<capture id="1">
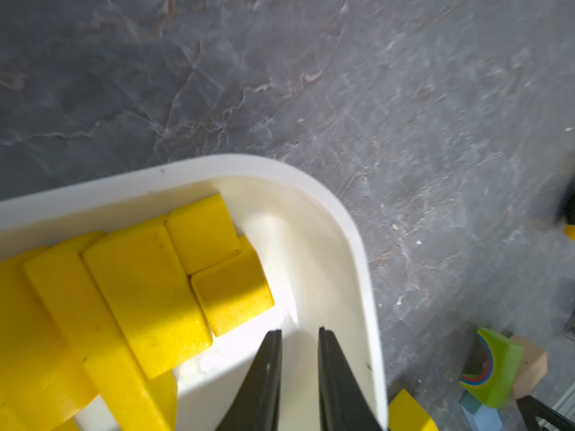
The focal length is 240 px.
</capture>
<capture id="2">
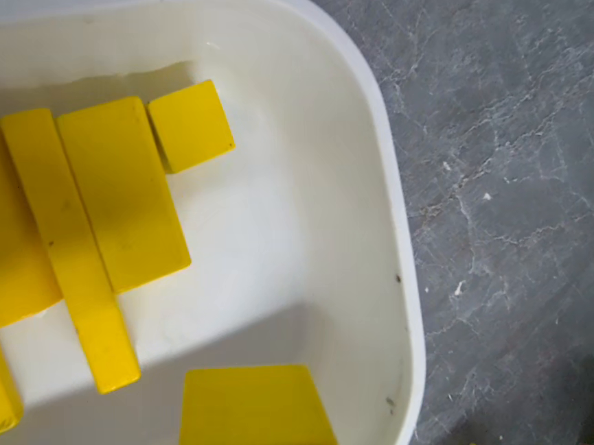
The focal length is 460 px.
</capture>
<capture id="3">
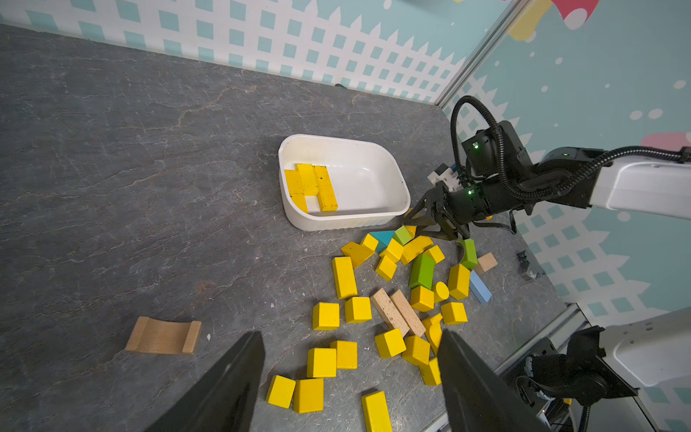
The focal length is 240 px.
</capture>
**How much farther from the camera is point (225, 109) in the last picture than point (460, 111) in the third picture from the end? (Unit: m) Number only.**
0.288

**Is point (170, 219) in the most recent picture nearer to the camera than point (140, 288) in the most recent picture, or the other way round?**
point (140, 288) in the most recent picture

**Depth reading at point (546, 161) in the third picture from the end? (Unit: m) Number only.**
0.234

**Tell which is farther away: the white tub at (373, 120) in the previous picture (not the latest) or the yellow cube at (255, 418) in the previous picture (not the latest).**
white tub

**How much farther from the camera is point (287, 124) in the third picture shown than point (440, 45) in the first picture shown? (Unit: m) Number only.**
0.356

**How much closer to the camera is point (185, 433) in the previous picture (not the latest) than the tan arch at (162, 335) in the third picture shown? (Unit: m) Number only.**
0.177

